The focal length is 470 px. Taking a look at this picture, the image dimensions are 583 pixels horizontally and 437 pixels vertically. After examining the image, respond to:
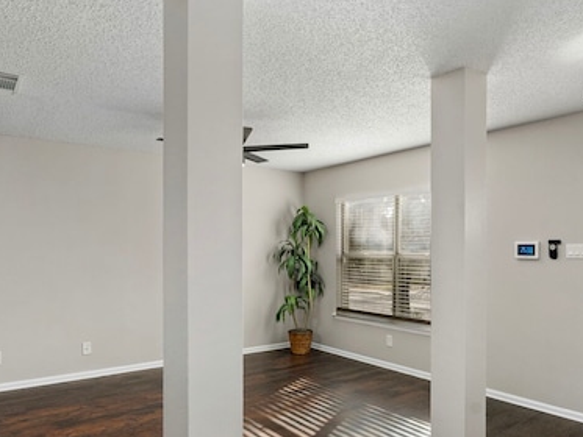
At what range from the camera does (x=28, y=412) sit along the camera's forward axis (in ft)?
12.3

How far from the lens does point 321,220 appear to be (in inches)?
249

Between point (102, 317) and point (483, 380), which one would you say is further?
point (102, 317)

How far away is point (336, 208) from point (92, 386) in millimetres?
3522

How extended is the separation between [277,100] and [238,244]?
2.01 m

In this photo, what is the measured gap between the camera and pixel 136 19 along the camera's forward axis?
7.74 feet

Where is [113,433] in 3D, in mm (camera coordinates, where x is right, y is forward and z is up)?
(-1332, 3351, -1607)

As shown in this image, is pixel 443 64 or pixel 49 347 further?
pixel 49 347

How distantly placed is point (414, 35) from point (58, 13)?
5.80 ft

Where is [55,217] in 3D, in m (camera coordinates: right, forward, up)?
(-2.42, 4.73, 0.00)

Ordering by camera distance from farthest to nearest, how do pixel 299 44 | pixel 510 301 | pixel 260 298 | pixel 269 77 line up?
pixel 260 298 → pixel 510 301 → pixel 269 77 → pixel 299 44

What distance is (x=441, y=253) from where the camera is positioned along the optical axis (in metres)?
2.96

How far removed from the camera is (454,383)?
285 centimetres

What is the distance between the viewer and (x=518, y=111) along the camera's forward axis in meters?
3.84

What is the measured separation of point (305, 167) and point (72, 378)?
3.74m

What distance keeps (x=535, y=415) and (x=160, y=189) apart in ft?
14.1

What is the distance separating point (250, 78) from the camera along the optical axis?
317 centimetres

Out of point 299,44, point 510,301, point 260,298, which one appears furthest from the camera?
point 260,298

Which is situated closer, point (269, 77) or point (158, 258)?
point (269, 77)

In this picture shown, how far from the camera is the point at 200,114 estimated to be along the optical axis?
180 cm

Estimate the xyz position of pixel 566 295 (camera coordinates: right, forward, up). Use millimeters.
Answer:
(2239, 3837, -640)

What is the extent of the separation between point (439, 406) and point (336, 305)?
317 centimetres

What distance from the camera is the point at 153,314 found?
5253 mm
